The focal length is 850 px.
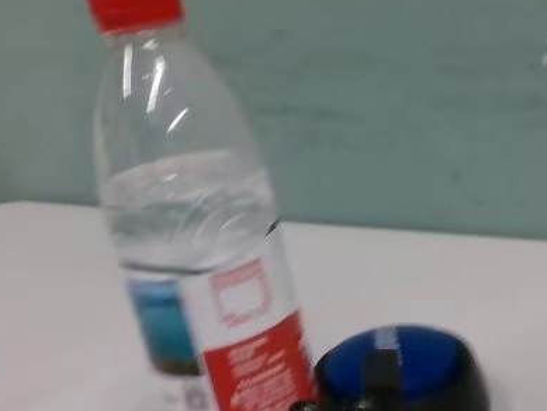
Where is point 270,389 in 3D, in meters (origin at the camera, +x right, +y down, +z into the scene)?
(-0.001, 0.072, 0.331)

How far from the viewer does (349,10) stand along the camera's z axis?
633 mm

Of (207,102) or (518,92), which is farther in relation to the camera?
(518,92)

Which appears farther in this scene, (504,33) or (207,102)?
(504,33)

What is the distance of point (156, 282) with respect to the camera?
317 mm

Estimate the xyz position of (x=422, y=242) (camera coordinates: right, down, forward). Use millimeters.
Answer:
(113, 28, 637)

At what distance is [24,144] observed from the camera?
985mm

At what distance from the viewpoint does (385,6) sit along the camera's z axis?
612mm

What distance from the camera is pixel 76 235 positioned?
85.1 centimetres

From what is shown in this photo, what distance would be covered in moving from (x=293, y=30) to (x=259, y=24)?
0.034 meters

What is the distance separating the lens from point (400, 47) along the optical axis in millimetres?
616

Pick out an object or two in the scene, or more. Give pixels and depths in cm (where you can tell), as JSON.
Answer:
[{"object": "button", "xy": [400, 372]}, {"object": "bottle", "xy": [196, 275], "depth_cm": 31.4}]

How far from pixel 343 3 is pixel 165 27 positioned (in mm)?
345

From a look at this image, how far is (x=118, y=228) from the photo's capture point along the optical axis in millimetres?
323

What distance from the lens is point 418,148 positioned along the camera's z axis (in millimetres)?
637

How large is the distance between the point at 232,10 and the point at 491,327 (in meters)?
0.357

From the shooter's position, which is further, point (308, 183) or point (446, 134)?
point (308, 183)

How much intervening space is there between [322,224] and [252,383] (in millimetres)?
406
